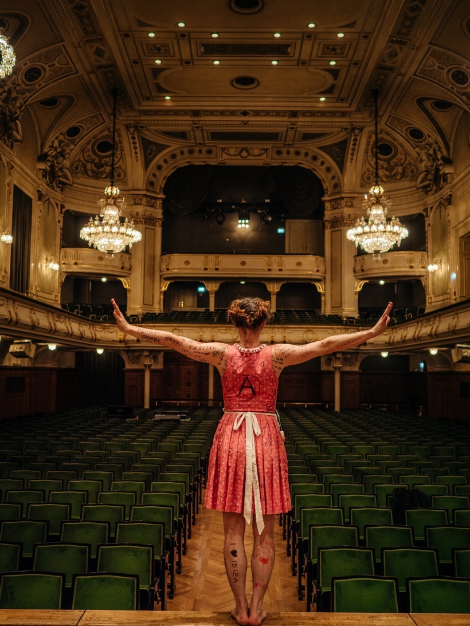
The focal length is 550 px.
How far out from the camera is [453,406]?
19219 mm

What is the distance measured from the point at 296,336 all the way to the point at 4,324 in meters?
13.3

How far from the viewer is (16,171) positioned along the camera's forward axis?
61.1 feet

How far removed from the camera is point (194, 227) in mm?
29656

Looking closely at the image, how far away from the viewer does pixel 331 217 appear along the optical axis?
86.3 ft

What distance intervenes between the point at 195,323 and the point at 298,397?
6477 mm

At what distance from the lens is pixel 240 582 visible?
275cm

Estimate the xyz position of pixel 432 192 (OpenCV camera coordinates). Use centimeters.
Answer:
(809, -493, 2242)

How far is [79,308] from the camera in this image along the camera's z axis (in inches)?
971

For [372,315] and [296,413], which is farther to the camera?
[372,315]

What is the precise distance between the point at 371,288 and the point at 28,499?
79.2 ft

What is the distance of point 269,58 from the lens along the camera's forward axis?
18656mm

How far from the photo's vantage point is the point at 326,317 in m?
24.5

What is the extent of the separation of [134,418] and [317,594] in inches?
564

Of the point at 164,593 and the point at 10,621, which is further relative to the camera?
the point at 164,593

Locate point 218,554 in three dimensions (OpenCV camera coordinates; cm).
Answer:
(-21, 307, 696)

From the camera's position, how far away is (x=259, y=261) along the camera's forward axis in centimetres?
2648

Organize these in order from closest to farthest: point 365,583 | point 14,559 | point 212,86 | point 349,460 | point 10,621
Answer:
point 10,621, point 365,583, point 14,559, point 349,460, point 212,86

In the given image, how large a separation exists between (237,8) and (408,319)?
11.2 metres

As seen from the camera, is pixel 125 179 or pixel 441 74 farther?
pixel 125 179

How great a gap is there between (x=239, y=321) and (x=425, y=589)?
2.16 m

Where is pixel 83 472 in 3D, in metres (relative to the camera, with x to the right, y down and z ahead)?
(-2.21, 2.33, 8.02)

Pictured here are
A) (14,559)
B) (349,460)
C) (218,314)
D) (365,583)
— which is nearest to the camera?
(365,583)
